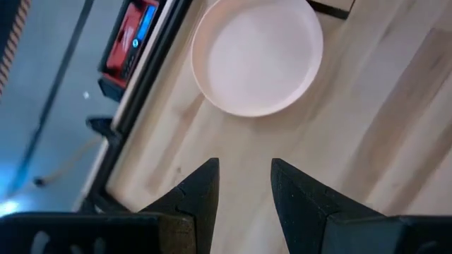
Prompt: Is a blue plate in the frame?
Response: no

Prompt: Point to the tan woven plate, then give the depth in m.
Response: This photo doesn't show any tan woven plate.

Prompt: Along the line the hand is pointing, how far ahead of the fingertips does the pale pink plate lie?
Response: approx. 0.258 metres

